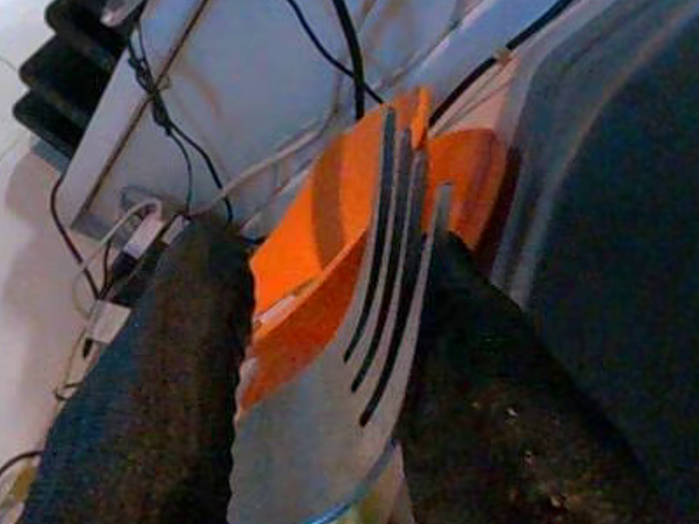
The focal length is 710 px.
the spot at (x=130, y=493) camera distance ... 5.8 centimetres
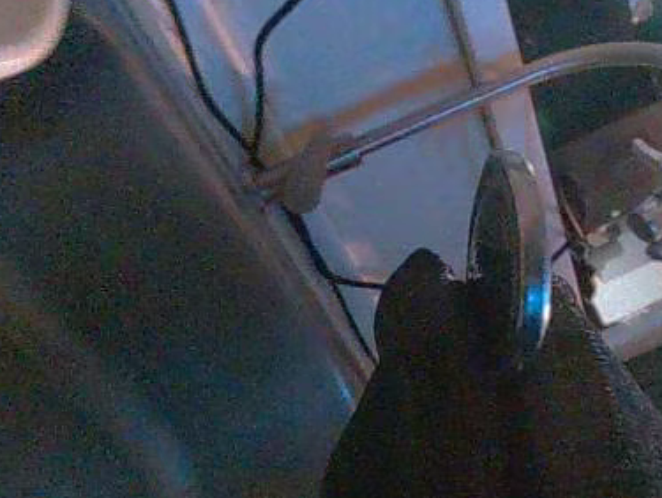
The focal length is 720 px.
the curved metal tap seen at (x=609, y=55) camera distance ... 47.8 centimetres
